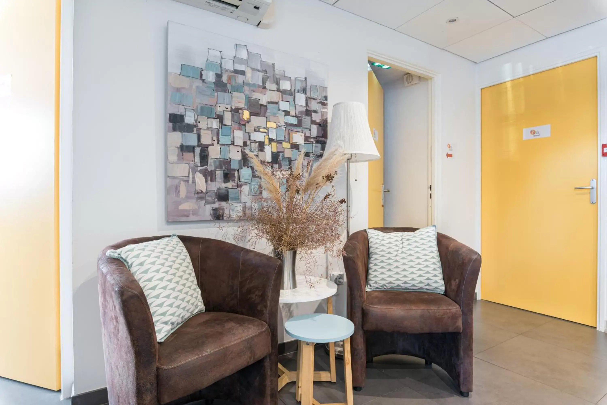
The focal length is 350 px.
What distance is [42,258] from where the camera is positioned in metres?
1.92

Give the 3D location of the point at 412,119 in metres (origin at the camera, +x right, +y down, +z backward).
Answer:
(1.09, -0.84, -3.50)

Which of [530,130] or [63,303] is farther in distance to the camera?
[530,130]

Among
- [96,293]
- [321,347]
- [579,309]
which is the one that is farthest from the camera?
[579,309]

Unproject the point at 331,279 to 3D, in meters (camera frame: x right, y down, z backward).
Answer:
(0.20, 0.55, -2.49)

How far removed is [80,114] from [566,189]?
3611mm

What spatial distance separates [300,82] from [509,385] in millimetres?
2227

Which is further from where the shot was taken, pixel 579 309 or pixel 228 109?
pixel 579 309

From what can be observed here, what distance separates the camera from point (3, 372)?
80.7 inches

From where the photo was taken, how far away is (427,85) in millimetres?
3350

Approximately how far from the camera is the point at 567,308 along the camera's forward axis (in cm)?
302

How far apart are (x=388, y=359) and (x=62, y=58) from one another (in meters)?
2.51

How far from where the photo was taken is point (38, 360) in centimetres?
195

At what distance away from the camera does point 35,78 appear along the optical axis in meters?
1.92

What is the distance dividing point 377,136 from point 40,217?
2.75 m

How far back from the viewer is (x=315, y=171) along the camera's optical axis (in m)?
1.82

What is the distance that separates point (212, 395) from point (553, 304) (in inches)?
119

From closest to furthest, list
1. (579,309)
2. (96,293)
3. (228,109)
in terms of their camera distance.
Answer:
(96,293), (228,109), (579,309)

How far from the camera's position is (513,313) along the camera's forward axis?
3213 mm

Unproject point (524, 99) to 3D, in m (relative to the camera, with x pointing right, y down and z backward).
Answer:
(2.08, -0.97, -3.29)

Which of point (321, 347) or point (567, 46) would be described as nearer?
point (321, 347)

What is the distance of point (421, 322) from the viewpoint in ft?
6.05

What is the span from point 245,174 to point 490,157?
269cm
